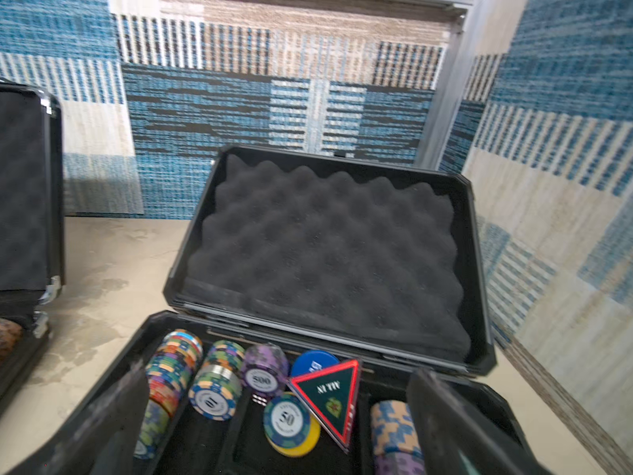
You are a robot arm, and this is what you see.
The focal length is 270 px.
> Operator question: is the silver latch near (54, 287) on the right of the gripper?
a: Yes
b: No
b
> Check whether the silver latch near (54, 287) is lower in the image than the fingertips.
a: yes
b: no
b
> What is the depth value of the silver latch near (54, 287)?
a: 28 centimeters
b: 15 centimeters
a
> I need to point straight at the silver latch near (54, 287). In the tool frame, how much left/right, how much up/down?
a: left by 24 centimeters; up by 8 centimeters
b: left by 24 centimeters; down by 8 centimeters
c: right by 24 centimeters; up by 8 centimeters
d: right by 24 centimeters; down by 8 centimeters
b
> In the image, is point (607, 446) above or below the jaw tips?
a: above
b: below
b
